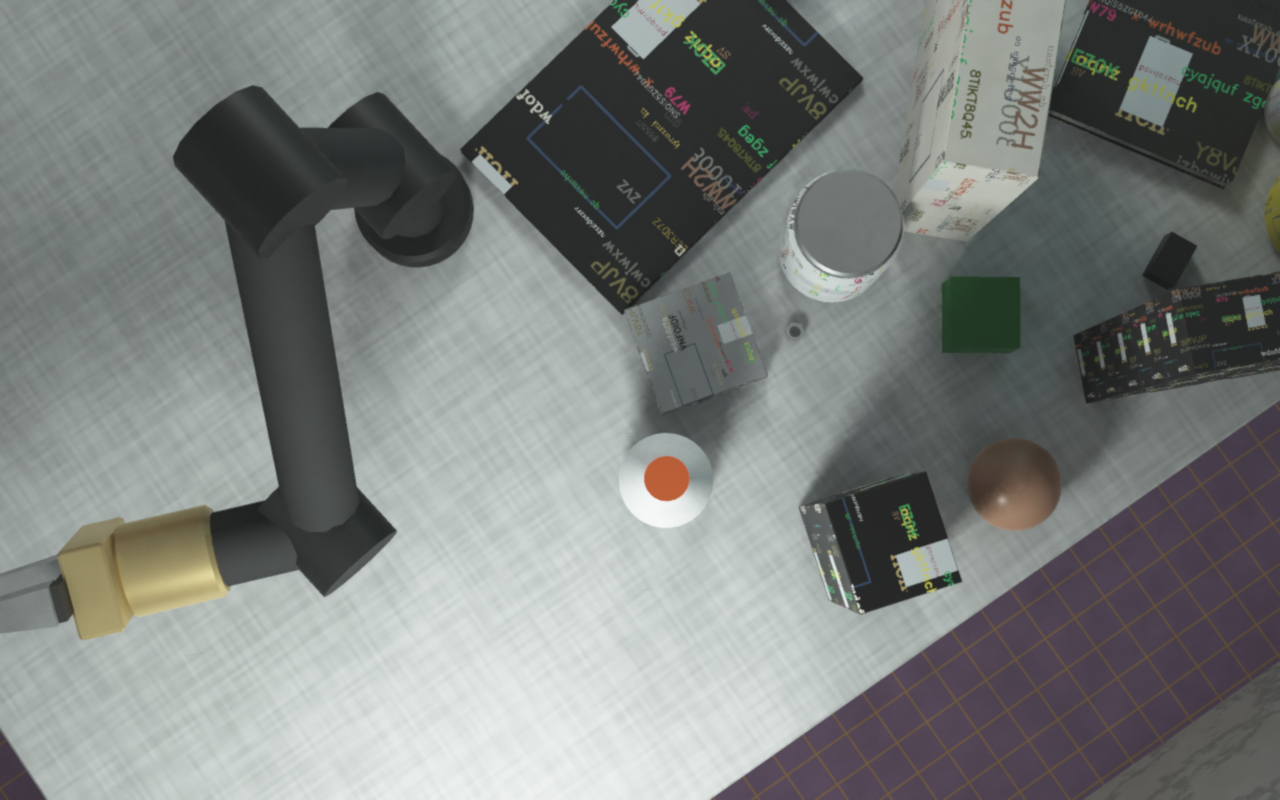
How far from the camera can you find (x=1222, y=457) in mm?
2096

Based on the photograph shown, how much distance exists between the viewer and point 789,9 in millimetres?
1395

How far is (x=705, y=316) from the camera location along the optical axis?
136.4 cm

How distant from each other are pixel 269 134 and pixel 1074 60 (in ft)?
2.122

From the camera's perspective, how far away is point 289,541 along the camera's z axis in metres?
1.214

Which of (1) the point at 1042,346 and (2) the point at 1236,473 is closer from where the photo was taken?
(1) the point at 1042,346

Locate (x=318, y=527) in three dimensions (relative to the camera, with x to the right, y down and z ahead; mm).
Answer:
(-206, 82, 1206)

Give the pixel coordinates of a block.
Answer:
(981, 315)

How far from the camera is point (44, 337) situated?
1393 millimetres

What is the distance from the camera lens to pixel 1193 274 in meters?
1.391

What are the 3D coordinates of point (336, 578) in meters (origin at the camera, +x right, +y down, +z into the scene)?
(-0.195, 0.115, 1.210)

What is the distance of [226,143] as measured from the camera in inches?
39.57

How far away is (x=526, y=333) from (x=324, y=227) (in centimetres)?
17.0

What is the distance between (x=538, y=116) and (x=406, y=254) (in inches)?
5.64

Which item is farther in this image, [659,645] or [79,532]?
[659,645]

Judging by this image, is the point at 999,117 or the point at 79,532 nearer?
the point at 999,117

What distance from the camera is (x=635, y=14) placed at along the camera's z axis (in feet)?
4.578

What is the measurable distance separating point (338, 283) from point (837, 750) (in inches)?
37.02
